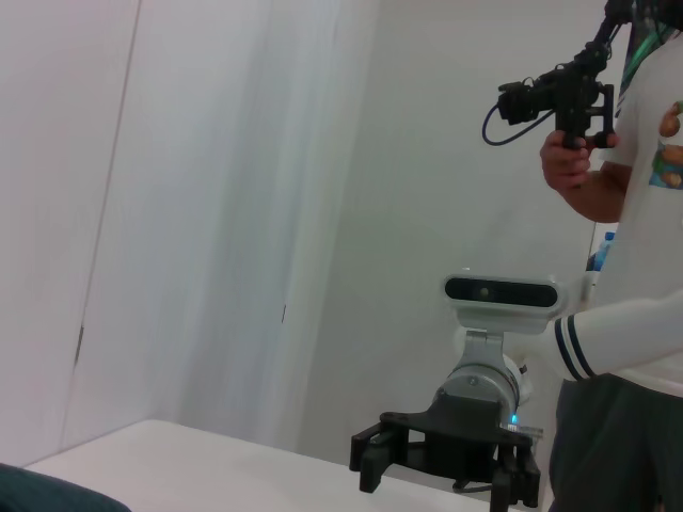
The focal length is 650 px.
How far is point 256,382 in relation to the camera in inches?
53.73

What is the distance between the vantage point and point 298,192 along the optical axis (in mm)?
1411

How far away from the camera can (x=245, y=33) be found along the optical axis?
40.32 inches

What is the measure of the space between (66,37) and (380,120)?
4.157ft

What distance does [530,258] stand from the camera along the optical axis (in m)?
1.739

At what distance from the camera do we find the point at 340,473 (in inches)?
34.27

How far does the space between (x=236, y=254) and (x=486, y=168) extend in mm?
908

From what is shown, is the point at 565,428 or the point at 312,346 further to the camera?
the point at 312,346

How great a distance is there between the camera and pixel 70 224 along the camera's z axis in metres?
0.687

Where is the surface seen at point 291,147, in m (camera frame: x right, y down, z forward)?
(-0.087, -0.226, 1.311)

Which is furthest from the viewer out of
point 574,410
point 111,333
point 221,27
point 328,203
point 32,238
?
point 328,203

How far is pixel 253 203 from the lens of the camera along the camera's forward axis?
116.9cm

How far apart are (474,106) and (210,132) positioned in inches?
41.09

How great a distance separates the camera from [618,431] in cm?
101.5

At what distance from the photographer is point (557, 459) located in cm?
110.5

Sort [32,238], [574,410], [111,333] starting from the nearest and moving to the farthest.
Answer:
1. [32,238]
2. [111,333]
3. [574,410]

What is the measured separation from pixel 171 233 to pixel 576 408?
0.709 metres

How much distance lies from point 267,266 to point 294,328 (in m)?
0.298

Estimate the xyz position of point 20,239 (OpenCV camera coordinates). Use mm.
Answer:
(-297, -19, 620)

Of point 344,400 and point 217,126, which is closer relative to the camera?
point 217,126

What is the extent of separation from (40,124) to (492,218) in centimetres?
134.9

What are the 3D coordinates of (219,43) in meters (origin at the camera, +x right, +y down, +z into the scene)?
(-0.166, -0.311, 0.939)

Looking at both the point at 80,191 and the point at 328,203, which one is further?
the point at 328,203
